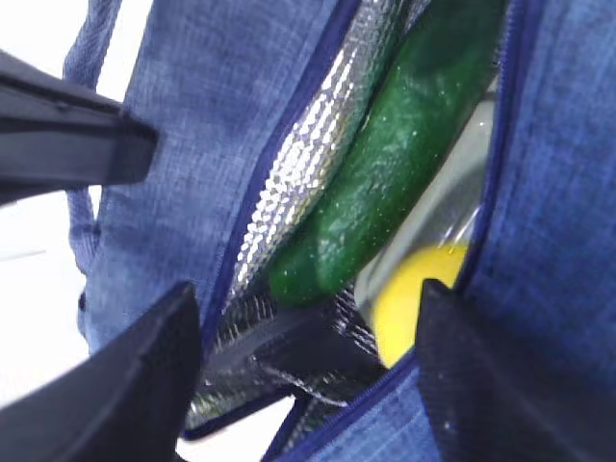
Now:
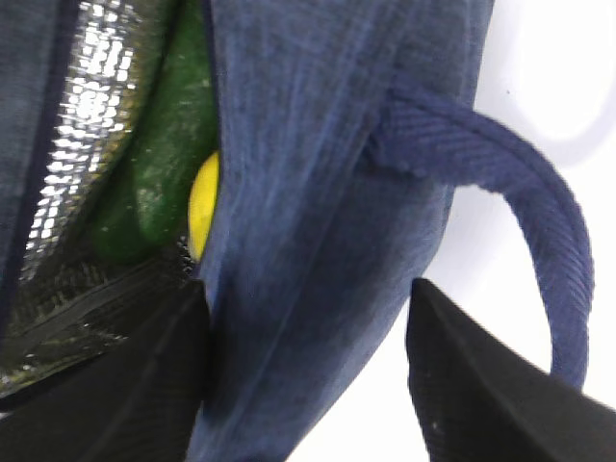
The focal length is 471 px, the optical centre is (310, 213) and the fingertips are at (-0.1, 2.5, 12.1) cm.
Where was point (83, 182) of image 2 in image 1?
[277, 233]
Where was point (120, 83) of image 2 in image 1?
[323, 144]
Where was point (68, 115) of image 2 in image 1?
[274, 171]
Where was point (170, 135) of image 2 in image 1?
[361, 192]
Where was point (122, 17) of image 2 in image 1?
[337, 84]
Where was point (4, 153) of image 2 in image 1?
[218, 203]
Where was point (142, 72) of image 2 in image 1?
[344, 134]
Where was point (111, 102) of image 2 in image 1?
[312, 160]
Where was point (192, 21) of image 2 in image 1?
[400, 86]
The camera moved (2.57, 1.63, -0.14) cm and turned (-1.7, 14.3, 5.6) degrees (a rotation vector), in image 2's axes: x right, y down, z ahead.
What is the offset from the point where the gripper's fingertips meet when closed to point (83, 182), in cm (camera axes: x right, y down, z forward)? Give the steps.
Same point in image 1: (277, 233)
Lens distortion: small
Without the rotation = (277, 233) rotated by (1.7, -14.3, -5.6) degrees = (156, 229)
Shift in x = 156 - 83 = 73 px
Pixels from centre = 156 - 310 = -154 px
Depth = (focal length * move right - pixels from centre * move ahead) / shift = (471 * 2.57 - (-154) * (-0.14)) / 73 = (1210.47 - 21.56) / 73 = 1188.91 / 73 = 16.3 cm
Right of the camera = (x - centre x) * depth / focal length = (83 - 310) * 16.3 / 471 = -7.9 cm
Down from the camera = (y - centre y) * depth / focal length = (182 - 213) * 16.3 / 471 = -1.1 cm
From the fingertips = (right, down, depth) - fingertips = (-7.9, -1.1, 16.3) - (-0.1, 2.5, 12.1) = (-7.8, -3.6, 4.2) cm
Between the fingers? no
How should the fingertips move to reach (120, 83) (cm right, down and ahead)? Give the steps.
Same point in image 1: (323, 144)
Lens distortion: small
Without the rotation = (323, 144) rotated by (1.7, -14.3, -5.6) degrees = (196, 132)
Shift in x = 196 - 120 = 76 px
Pixels from centre = 196 - 310 = -114 px
Depth = (focal length * move right - pixels from centre * move ahead) / shift = (471 * 2.57 - (-114) * (-0.14)) / 76 = (1210.47 - 15.96) / 76 = 1194.51 / 76 = 15.7 cm
Right of the camera = (x - centre x) * depth / focal length = (120 - 310) * 15.7 / 471 = -6.3 cm
Down from the camera = (y - centre y) * depth / focal length = (83 - 213) * 15.7 / 471 = -4.3 cm
From the fingertips = (right, down, depth) - fingertips = (-6.3, -4.3, 15.7) - (-0.1, 2.5, 12.1) = (-6.2, -6.8, 3.6) cm
Between the fingers? no
